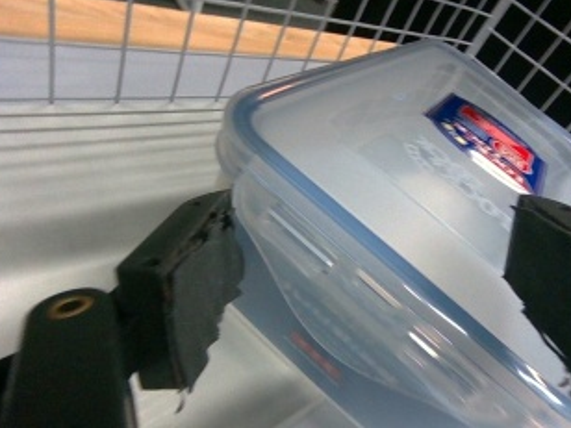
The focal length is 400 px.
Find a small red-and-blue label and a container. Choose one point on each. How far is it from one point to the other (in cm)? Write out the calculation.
Small red-and-blue label: at (468, 126), depth ≈ 16.3 cm
Container: at (386, 149), depth ≈ 12.8 cm
Offset across the image ≈ 4.0 cm
Depth offset = 16.3 - 12.8 = 3.5 cm
Total distance = sqrt(offset across the image^2 + depth offset^2) = sqrt(4.0^2 + 3.5^2) = 5.3 cm
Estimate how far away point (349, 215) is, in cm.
10.1
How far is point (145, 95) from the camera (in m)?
0.203
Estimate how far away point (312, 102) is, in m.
0.128
